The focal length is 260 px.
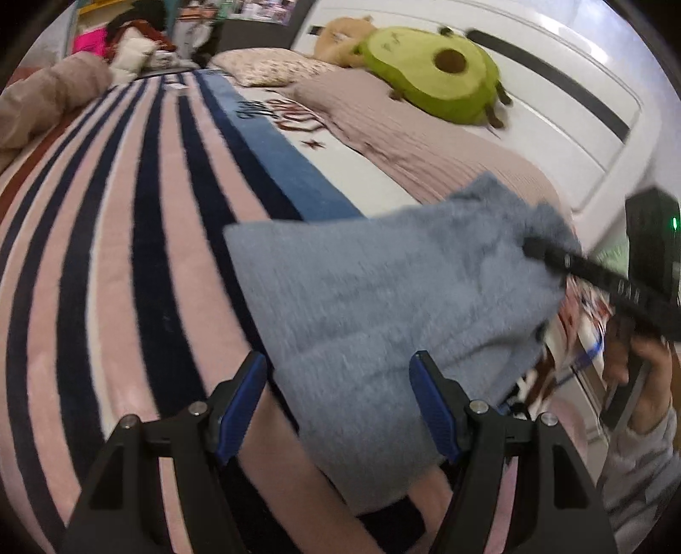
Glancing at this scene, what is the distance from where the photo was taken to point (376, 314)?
0.145 meters

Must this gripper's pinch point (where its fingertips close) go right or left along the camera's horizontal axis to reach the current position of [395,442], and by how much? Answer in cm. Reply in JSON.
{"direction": "right", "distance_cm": 2.7}

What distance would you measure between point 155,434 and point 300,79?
33.86 inches

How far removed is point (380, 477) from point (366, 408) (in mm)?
36

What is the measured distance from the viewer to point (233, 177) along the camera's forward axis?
25.6cm

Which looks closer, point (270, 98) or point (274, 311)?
point (274, 311)

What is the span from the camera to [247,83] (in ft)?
1.733

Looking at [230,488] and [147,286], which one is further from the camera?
[147,286]

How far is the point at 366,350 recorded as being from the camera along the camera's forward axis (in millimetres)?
129

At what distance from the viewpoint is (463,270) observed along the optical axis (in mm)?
177

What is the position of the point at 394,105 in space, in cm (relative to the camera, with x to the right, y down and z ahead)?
(11.3, -35.8, 41.8)

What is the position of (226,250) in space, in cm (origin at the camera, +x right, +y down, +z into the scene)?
(-8.5, -2.8, 18.8)

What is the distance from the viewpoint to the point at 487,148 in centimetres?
35.5

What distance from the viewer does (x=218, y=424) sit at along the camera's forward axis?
6.6 cm

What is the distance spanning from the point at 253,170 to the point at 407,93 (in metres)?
0.442

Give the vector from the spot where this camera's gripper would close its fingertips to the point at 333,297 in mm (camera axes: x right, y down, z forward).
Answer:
(-2, -29, 15)

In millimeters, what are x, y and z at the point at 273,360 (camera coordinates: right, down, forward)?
(-33, 38, 129)

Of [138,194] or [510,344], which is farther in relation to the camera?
[138,194]

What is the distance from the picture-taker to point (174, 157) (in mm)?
255

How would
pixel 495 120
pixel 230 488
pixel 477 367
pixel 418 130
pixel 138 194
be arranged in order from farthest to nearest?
pixel 495 120 → pixel 418 130 → pixel 138 194 → pixel 477 367 → pixel 230 488

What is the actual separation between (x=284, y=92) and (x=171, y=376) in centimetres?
69.4

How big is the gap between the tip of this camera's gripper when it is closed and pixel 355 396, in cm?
2.5

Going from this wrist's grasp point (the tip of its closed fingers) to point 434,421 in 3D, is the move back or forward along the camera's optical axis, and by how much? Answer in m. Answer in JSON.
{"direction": "back", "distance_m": 0.052}

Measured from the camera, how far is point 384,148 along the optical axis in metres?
0.345

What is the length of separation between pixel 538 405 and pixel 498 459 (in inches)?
8.71

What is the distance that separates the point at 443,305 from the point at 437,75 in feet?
1.853

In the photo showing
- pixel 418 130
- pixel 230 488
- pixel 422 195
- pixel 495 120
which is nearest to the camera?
pixel 230 488
